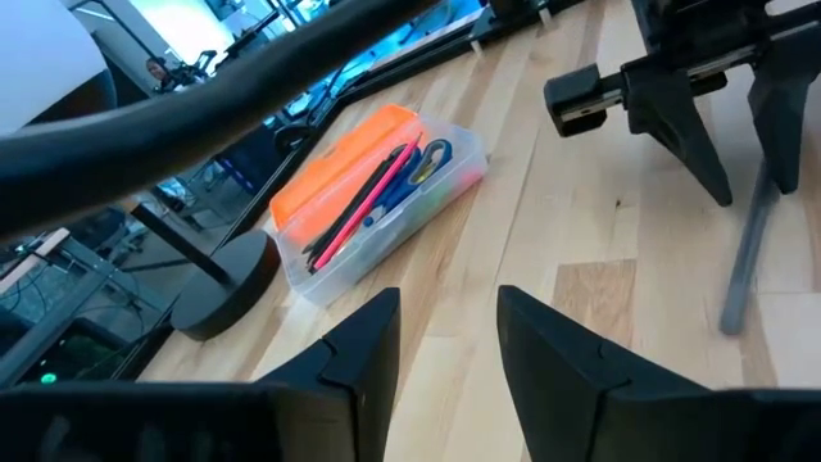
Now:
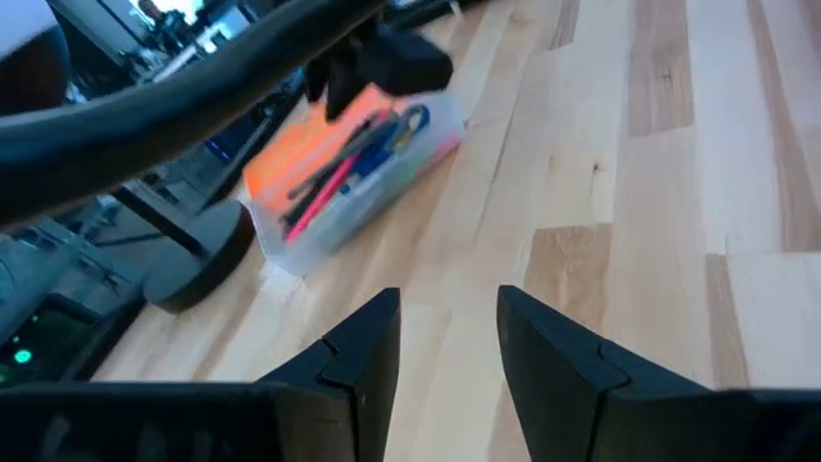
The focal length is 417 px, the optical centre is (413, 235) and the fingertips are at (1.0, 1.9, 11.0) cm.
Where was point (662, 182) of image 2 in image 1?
[687, 219]
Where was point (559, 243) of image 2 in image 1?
[583, 279]
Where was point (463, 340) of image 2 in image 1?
[487, 375]
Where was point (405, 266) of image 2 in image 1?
[427, 298]
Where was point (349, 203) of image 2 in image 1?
[373, 235]
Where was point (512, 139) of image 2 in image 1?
[534, 173]
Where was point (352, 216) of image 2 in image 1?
[375, 247]
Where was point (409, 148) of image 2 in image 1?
[432, 182]
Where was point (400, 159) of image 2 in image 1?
[423, 193]
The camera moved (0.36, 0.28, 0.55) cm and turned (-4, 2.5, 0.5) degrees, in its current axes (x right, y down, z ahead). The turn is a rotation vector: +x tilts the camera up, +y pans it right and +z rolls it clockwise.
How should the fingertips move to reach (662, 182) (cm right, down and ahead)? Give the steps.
Same point in image 1: (687, 219)
Lens distortion: small
Corrected for the turn = (687, 219) rotated by (4, -2.5, -0.5) degrees = (663, 188)
Shift in y = 188 - 182 = 6 px, too small to triangulate
Depth ~ 24.3 cm
Right of the camera ~ 14.7 cm
Down from the camera ~ -3.1 cm
From the fingertips = (right, down, depth) - fingertips = (14.7, -3.1, 24.3) - (1.0, 1.9, 11.0) = (13.7, -5.0, 13.3) cm
Is that point where the fingertips would close? no
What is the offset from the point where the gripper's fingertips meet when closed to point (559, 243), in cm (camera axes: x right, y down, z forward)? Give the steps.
Same point in image 1: (583, 279)
Lens distortion: small
Corrected for the turn = (583, 279) rotated by (4, -2.5, -0.5) degrees = (562, 248)
Shift in y = 248 - 243 = 5 px, too small to triangulate
Depth ~ 25.5 cm
Right of the camera = (x - centre x) * depth / focal length = (559 - 413) * 25.5 / 417 = 8.9 cm
Down from the camera = (y - centre y) * depth / focal length = (243 - 235) * 25.5 / 417 = 0.5 cm
From the fingertips = (right, down, depth) - fingertips = (8.9, 0.5, 25.5) - (1.0, 1.9, 11.0) = (7.9, -1.4, 14.5) cm
Is that point where the fingertips would close? no
